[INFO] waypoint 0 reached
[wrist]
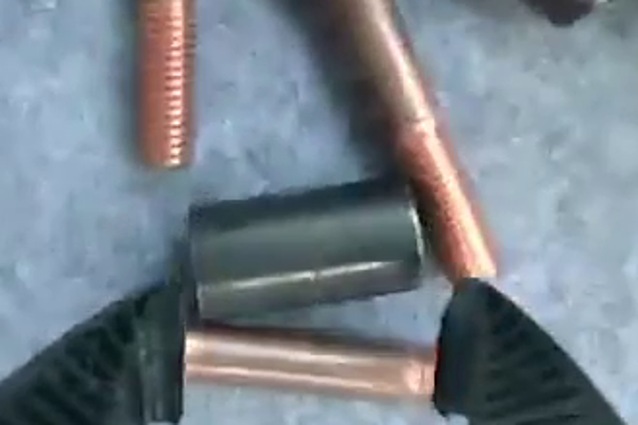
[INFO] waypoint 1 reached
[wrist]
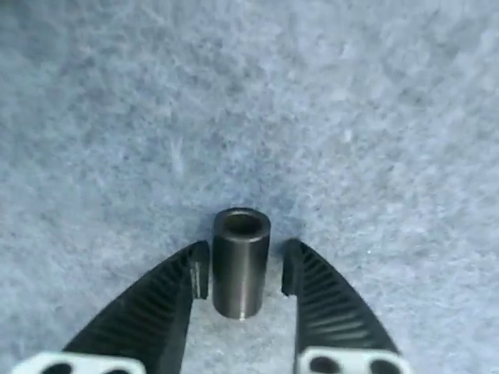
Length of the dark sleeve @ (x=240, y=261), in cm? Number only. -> 3.8
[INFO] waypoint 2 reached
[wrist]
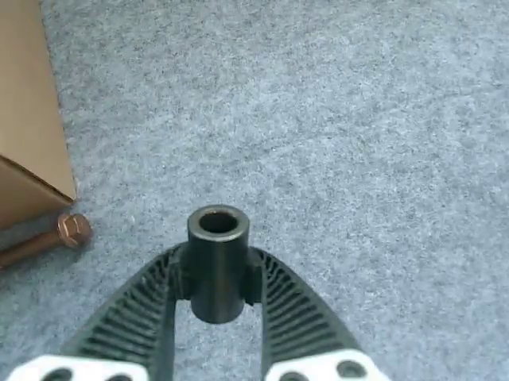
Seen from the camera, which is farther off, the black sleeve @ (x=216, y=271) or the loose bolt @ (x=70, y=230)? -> loose bolt
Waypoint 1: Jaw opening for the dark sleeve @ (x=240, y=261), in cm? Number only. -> 1.7
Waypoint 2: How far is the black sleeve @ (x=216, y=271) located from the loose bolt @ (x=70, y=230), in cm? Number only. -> 11.8
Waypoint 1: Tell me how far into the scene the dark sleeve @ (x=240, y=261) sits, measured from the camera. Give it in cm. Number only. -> 10.6
